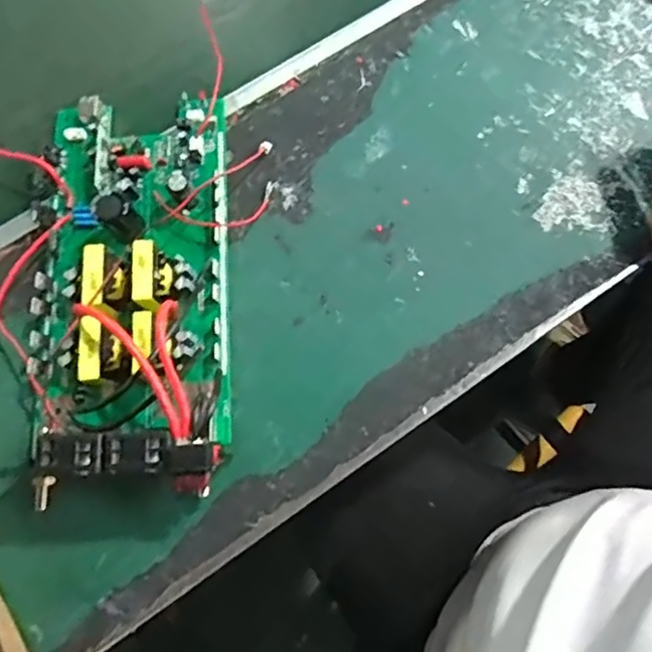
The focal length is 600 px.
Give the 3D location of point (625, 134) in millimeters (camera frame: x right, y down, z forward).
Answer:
(233, -149, 443)

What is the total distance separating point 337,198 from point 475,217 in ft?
0.345

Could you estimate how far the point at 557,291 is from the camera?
43.2 centimetres

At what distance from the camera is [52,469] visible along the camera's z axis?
14.84 inches

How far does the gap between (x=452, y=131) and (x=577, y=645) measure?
1.132 feet

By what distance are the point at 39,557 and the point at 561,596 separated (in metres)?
0.341

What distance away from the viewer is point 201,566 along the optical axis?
0.418m

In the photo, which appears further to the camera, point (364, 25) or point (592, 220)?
point (364, 25)

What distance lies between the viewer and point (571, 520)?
468mm

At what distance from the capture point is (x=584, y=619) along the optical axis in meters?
0.366

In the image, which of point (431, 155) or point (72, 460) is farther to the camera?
point (431, 155)

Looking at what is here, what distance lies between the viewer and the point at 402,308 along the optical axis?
1.424 feet

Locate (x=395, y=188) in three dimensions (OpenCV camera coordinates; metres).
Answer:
(0.054, -0.105, 0.448)

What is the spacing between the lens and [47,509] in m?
0.419

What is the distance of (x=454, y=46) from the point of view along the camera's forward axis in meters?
0.460

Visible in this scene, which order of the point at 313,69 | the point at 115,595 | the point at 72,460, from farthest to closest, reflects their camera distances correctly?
the point at 313,69
the point at 115,595
the point at 72,460

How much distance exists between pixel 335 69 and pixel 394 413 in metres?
0.270

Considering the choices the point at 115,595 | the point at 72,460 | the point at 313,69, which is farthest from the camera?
the point at 313,69

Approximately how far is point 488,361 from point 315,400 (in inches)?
4.94

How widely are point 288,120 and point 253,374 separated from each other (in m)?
0.196

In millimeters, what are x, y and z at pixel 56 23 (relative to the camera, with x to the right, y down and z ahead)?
(-316, -358, 698)

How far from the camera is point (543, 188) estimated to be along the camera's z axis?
44.1 cm

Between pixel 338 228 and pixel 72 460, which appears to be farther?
pixel 338 228
